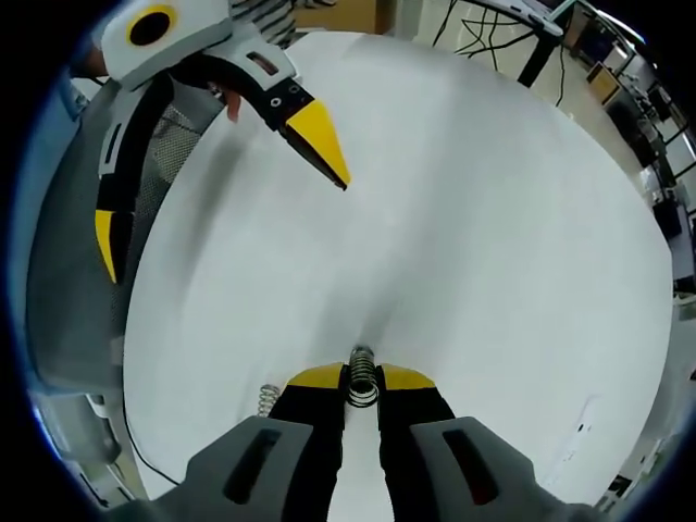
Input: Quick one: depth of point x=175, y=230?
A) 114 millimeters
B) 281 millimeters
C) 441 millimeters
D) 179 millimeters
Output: D
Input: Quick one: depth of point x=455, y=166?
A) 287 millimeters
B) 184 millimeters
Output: B
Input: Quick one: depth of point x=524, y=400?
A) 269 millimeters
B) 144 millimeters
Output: B
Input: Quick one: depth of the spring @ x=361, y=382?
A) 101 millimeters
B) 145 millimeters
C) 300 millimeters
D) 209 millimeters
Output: A
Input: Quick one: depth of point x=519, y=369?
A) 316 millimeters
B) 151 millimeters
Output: B
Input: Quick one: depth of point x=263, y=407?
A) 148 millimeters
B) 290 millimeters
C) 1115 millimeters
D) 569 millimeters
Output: A
